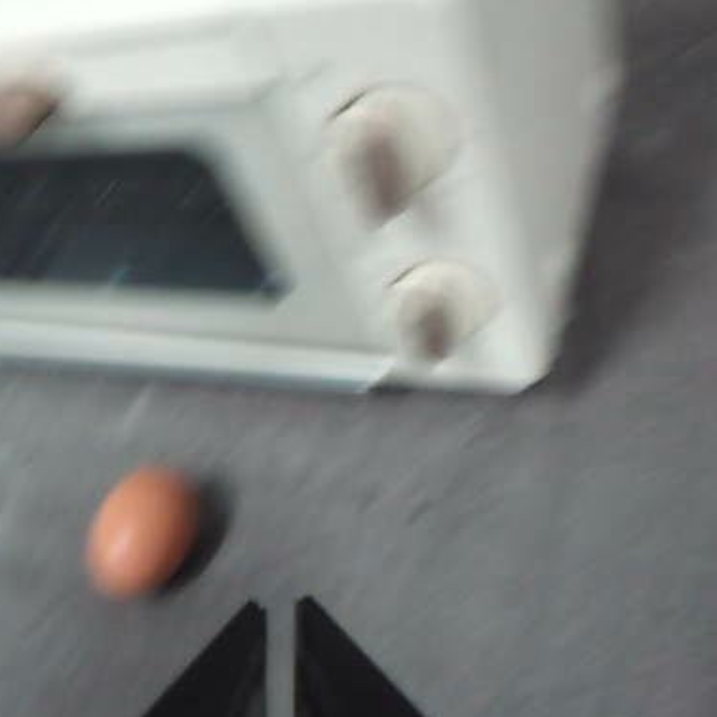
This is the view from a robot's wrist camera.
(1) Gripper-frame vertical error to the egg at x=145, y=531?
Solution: 102mm down
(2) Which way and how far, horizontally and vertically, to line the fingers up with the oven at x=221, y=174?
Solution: 20mm left / 42mm up
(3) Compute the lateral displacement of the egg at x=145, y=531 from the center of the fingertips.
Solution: 55mm left
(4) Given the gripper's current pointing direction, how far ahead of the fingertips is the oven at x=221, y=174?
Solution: ~221mm
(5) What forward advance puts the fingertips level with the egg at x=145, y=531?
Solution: ~214mm
